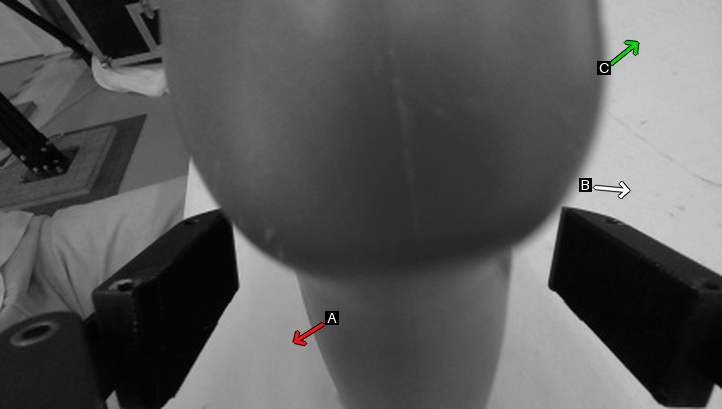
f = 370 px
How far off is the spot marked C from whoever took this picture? ~31 centimeters
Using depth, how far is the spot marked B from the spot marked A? ~20 centimeters
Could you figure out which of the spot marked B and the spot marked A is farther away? the spot marked B
